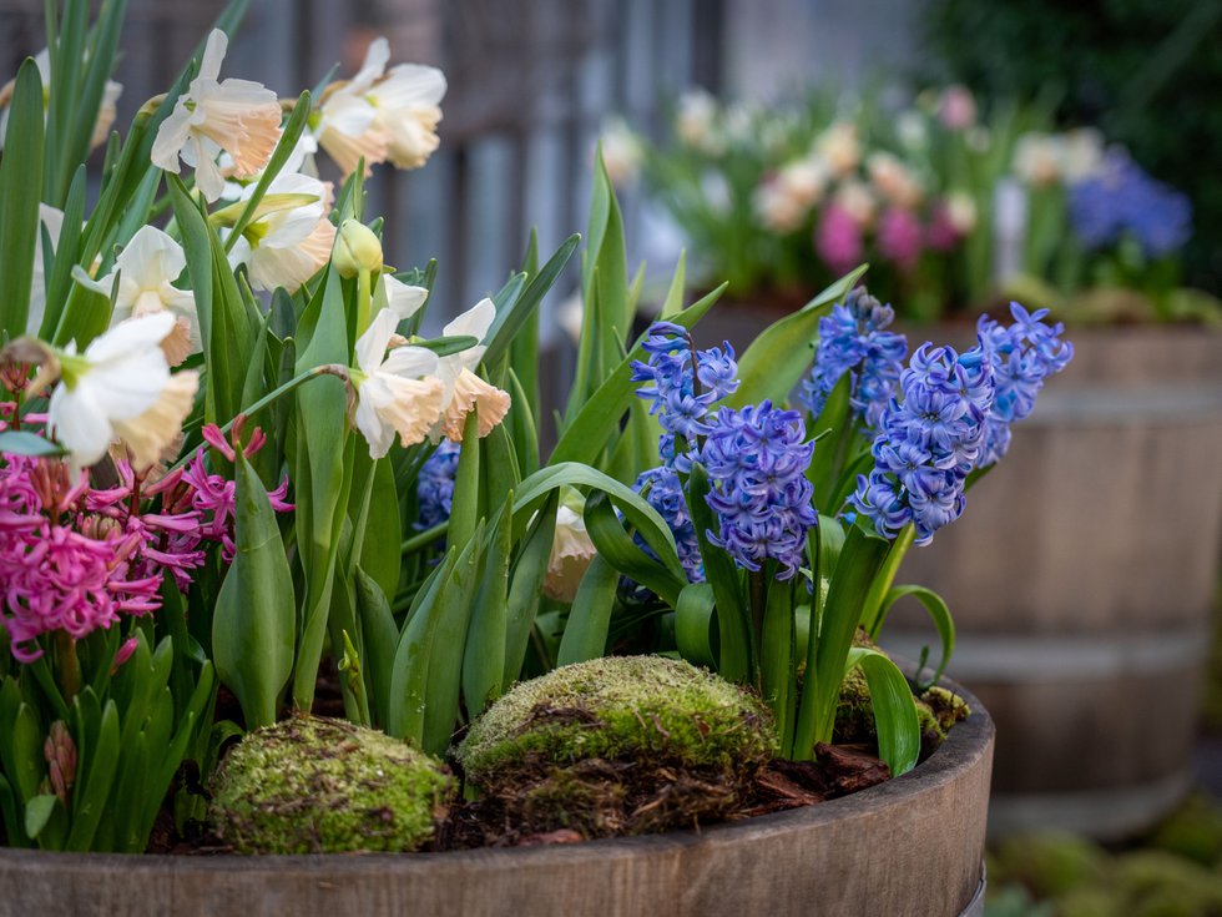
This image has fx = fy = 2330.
### 0.024 m wide hole, the tulip leaf at (254, 605) pass or not
(yes/no)
no

### What's the real length of the tulip leaf at (254, 605), longest dimension?
0.15 m

### is the white daffodil flower at (218, 125) thinner than 0.1 m across
(yes/no)
yes

### How do the green leaf at (321, 473) and the green moss clump at (616, 749) compare in size? Which is bigger?
the green leaf

### How wide is the green leaf at (321, 473) from the gripper's point of view?
0.03 m

